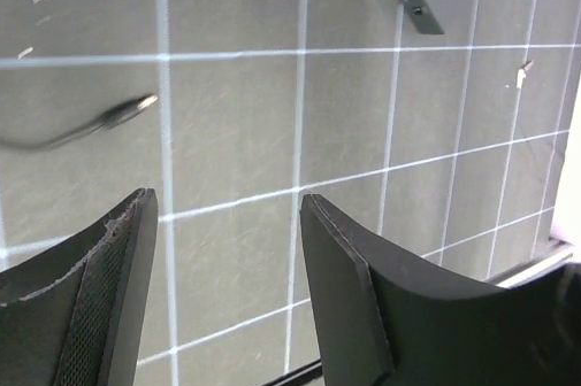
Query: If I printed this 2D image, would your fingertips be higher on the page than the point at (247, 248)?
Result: yes
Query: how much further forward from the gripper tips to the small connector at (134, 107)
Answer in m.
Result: 0.116 metres
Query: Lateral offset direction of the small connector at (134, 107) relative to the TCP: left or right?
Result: left
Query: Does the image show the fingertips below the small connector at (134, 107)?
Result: yes
